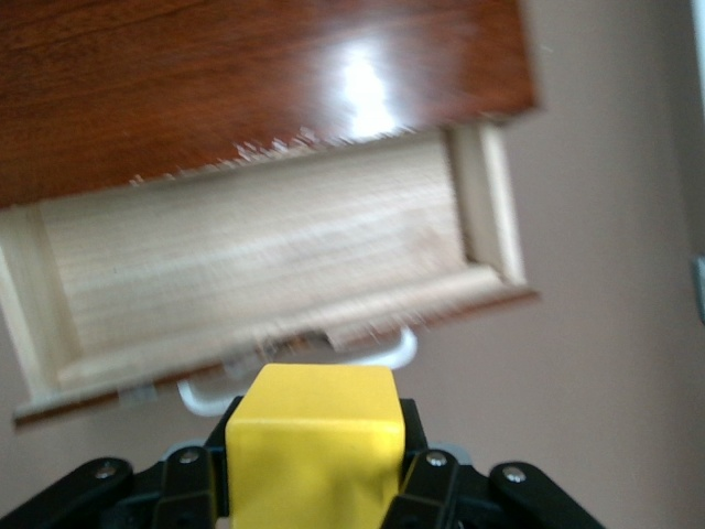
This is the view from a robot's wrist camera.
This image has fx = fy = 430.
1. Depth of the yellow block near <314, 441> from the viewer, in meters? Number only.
0.123
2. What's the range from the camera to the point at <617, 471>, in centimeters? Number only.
52.7
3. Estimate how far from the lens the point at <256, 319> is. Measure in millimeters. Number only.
317
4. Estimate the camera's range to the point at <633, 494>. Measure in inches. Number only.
21.0
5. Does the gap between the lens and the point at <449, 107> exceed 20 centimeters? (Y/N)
Y
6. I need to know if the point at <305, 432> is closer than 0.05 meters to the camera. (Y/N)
N
